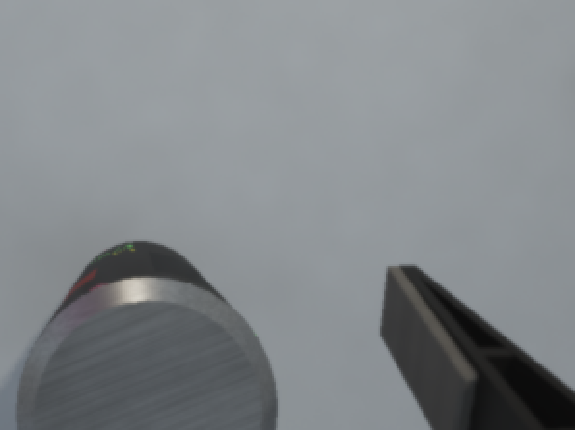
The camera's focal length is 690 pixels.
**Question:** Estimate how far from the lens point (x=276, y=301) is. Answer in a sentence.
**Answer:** It's 0.278 m away.

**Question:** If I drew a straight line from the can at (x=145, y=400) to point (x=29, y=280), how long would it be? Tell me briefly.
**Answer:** Estimated: 0.141 m.

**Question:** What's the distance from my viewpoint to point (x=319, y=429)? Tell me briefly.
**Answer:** Approximately 0.283 m.

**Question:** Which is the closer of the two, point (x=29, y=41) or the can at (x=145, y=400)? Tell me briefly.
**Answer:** The can at (x=145, y=400).

